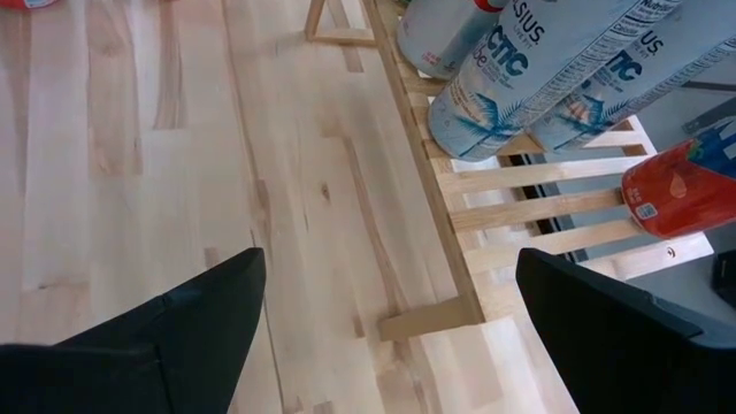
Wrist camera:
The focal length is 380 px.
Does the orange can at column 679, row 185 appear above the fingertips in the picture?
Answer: Yes.
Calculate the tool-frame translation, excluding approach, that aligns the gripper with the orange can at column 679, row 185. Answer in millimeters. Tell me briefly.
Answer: It's 208 millimeters right and 23 millimeters down.
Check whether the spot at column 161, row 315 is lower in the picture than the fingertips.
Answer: Yes.
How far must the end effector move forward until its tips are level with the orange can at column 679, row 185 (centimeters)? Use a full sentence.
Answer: The fingertips would come level with the orange can at column 679, row 185 after a forward move of 15.0 centimeters.
